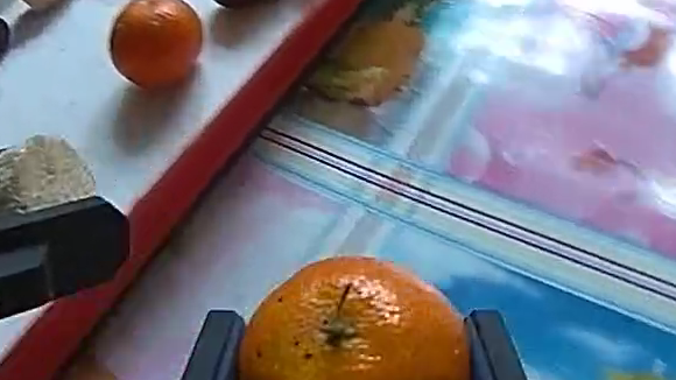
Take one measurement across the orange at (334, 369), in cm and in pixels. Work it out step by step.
Physical size ≈ 3.4 cm
Edges: (238, 369), (469, 369)
Size in the image = 469 − 238 = 231 px
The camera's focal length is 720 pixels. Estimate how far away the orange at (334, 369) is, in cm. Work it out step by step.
Distance from the camera = focal length × physical size ÷ size in the image = 720 × 3.4 ÷ 231 = 10.6 cm
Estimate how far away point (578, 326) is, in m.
0.187
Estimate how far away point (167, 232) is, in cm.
22.5
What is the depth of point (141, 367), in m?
0.207
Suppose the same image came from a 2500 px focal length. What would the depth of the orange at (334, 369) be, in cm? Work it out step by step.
Distance from the camera = focal length × physical size ÷ size in the image = 2500 × 3.4 ÷ 231 = 36.8 cm
